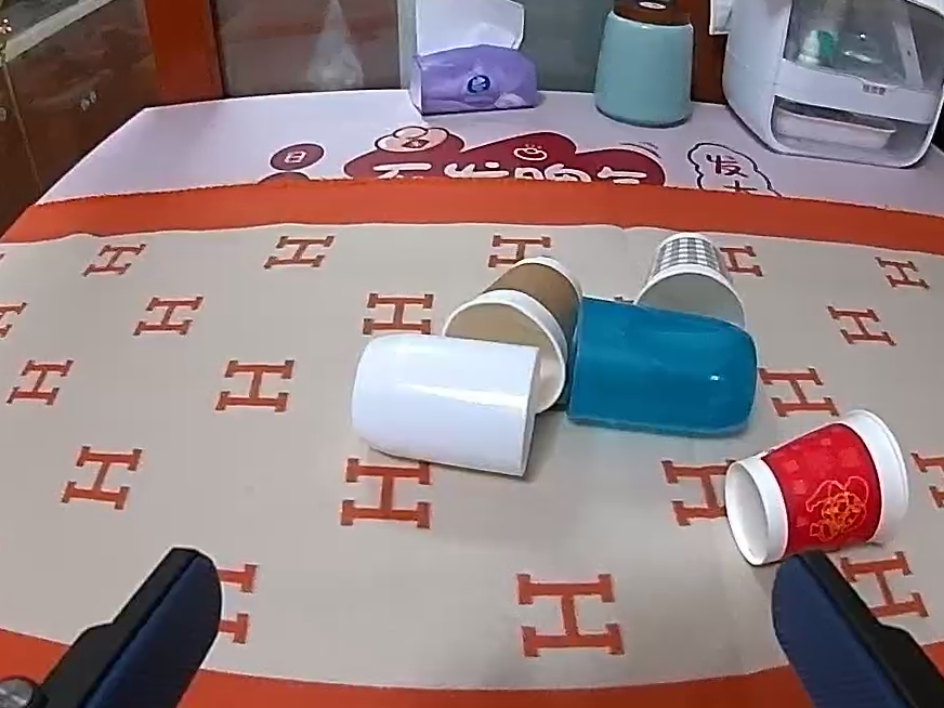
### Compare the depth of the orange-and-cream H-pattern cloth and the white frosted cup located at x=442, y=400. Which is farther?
white frosted cup

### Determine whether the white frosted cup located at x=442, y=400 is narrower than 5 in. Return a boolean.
True

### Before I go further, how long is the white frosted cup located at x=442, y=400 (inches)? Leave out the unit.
3.7

